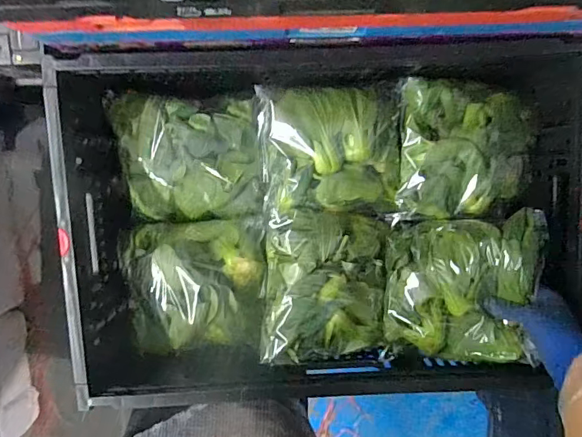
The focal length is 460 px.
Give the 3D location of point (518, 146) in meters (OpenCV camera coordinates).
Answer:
(0.281, -0.088, 0.550)

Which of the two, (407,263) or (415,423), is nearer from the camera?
(407,263)

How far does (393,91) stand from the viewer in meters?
0.562

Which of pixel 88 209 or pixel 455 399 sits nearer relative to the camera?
pixel 88 209

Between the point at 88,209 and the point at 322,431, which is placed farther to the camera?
the point at 322,431

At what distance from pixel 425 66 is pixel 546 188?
21.7 cm

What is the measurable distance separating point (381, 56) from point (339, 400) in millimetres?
945

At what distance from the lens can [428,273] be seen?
21.23 inches

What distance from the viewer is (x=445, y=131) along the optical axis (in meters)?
0.553

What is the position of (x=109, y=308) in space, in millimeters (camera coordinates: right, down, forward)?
(-241, 120, 628)

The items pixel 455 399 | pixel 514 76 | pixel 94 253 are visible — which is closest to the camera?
pixel 514 76

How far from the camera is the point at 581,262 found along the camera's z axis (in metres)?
0.505

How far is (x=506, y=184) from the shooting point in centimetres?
56.2

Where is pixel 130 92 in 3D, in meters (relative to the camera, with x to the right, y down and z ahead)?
(-0.199, -0.157, 0.588)

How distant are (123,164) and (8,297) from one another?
2.383ft

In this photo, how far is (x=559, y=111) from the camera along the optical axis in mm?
519

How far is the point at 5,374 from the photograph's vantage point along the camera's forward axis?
3.561ft

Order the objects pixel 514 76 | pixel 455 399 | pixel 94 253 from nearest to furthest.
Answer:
pixel 514 76 → pixel 94 253 → pixel 455 399

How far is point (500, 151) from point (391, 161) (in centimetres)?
13.2

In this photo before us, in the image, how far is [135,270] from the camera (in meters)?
0.600

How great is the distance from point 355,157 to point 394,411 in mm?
873

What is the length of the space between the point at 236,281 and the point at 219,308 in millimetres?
41

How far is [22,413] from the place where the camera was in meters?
1.142
